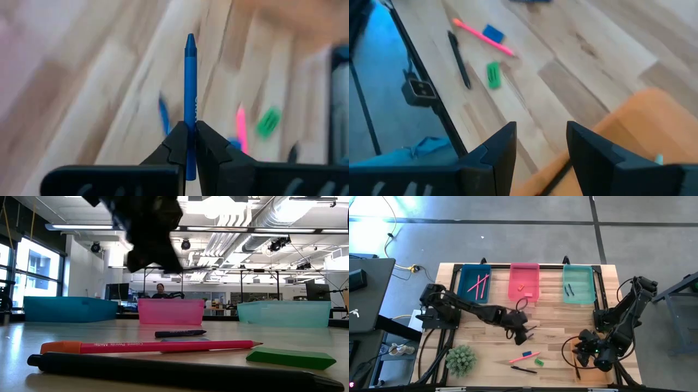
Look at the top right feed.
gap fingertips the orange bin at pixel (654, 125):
18.3 centimeters
